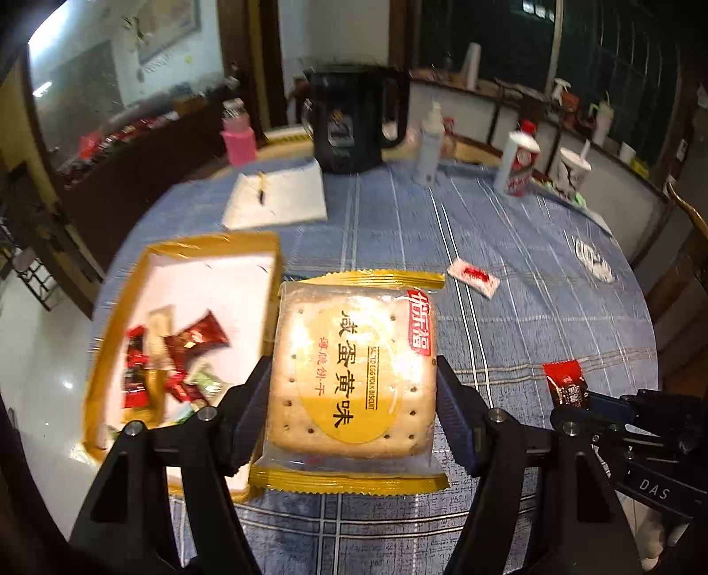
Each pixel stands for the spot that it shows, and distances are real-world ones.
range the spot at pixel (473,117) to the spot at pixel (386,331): 1605 mm
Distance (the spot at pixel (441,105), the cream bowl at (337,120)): Not visible
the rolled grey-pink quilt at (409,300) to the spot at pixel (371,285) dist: Not in the image
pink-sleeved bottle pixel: (239,137)
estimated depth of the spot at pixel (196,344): 255 mm
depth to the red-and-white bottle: 439 mm
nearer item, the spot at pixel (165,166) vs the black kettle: The black kettle
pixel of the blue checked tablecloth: (508,335)
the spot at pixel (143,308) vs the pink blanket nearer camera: No pink blanket in this image
